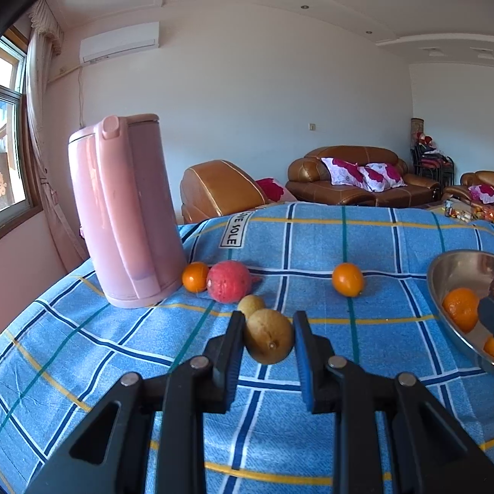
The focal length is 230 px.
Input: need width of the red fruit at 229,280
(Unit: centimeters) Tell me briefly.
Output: Around 4.9 centimeters across.
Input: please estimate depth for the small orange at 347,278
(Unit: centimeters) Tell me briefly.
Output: About 24.6 centimeters from the camera.
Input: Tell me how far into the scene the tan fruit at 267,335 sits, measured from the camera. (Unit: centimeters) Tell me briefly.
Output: Estimated at 10.2 centimeters.
